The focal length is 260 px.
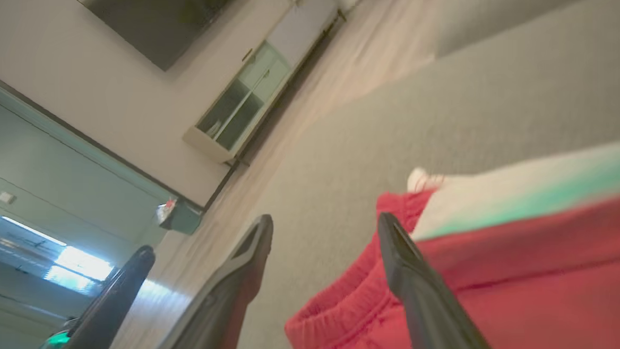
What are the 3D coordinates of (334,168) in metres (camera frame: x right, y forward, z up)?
(0.029, 0.319, 0.007)

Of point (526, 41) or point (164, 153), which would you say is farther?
point (164, 153)

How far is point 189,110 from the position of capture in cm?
226.6

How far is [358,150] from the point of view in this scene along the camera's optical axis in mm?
303

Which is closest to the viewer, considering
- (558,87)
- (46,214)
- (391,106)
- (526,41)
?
(558,87)

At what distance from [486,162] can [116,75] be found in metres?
2.530

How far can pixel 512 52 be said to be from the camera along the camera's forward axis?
0.730ft

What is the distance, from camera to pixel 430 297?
6.5 cm

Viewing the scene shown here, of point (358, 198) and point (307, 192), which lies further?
point (307, 192)

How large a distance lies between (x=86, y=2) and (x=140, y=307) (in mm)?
2277

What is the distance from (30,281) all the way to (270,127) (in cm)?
247.3

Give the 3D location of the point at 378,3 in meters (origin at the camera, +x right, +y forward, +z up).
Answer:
(0.590, 2.352, 1.465)

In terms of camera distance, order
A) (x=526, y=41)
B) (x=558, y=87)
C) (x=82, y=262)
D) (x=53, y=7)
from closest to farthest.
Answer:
1. (x=558, y=87)
2. (x=526, y=41)
3. (x=53, y=7)
4. (x=82, y=262)

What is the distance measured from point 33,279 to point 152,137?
1657 mm

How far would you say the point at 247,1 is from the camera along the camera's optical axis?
2.612 metres

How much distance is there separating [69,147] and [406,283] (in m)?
2.880

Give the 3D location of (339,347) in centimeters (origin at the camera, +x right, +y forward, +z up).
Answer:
(1.4, 11.4, -8.1)

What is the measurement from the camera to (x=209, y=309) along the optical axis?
0.207ft

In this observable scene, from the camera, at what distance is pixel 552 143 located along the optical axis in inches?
5.51

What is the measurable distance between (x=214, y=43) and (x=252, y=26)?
436mm

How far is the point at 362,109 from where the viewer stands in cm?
37.8

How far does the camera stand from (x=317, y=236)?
258mm
